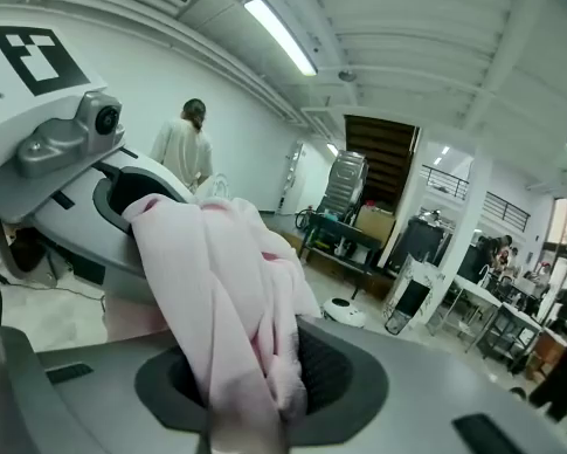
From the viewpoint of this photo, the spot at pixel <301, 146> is 4.53 m away.
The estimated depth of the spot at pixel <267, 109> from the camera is 3.17 m.
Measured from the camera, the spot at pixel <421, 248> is 2.41 m away.
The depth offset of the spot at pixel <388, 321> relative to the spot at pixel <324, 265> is -1.10 m.
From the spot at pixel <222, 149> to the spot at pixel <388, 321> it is 3.52 m.
